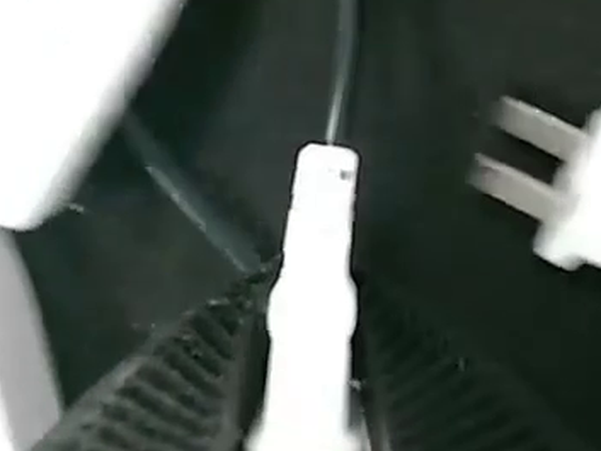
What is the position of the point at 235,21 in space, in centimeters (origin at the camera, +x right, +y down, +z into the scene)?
(-1.0, -3.2, 11.9)

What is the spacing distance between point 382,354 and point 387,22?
50mm

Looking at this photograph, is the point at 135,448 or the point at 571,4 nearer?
the point at 135,448

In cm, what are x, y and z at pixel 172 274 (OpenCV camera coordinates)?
(-2.1, 0.8, 13.1)

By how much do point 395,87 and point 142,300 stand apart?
0.180 ft

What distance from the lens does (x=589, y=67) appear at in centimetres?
11.8

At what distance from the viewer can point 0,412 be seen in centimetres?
11.8

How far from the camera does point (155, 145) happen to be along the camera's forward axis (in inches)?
4.87

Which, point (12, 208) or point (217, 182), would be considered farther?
point (217, 182)

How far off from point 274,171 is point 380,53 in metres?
0.025

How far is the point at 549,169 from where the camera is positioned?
4.80 inches

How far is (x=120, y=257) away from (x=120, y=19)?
0.144ft

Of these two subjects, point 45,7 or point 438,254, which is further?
point 438,254

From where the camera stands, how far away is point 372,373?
0.102 m

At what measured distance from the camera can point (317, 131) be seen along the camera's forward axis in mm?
123

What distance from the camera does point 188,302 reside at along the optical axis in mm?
132

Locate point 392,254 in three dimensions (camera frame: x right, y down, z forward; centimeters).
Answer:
(1.5, 0.5, 12.8)

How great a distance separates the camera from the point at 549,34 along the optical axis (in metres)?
0.117

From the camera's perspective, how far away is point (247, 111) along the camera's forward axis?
0.403 feet

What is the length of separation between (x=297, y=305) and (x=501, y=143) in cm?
4.3
